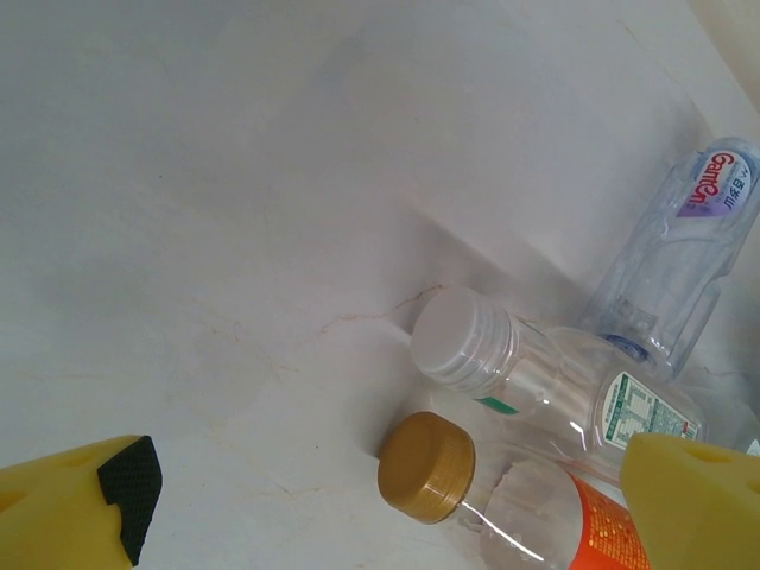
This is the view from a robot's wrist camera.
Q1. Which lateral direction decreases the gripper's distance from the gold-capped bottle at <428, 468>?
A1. Right

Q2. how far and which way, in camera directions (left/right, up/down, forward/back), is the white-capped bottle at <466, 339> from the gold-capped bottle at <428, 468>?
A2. Right: 1.4 cm, up: 4.7 cm, forward: 0.2 cm

